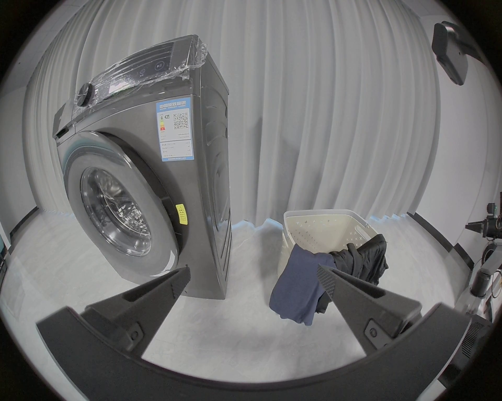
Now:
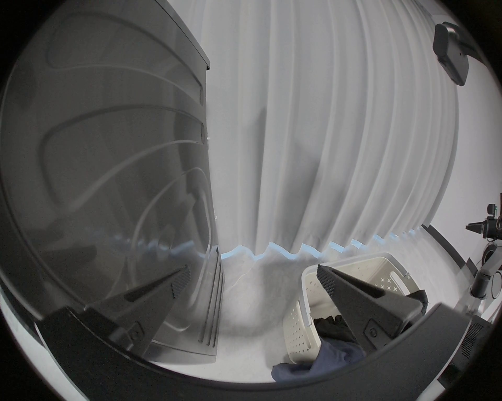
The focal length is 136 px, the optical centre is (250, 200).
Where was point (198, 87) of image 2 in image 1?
[224, 106]
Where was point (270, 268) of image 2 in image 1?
[267, 235]
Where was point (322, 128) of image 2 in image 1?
[300, 130]
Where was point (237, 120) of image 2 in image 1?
[243, 125]
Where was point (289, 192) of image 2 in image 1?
[279, 176]
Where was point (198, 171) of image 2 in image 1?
[225, 153]
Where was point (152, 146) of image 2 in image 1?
[217, 136]
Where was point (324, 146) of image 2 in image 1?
[301, 142]
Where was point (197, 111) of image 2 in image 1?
[225, 121]
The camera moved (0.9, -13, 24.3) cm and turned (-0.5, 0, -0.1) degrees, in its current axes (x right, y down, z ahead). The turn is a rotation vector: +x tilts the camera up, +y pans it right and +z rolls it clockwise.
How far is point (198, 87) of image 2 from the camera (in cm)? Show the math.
In image 1: (224, 106)
Lens distortion: too large to triangulate
Depth by eye ≈ 21.6 cm
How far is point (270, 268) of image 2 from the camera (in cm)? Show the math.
In image 1: (267, 235)
Lens distortion: too large to triangulate
Depth by eye ≈ 68.7 cm
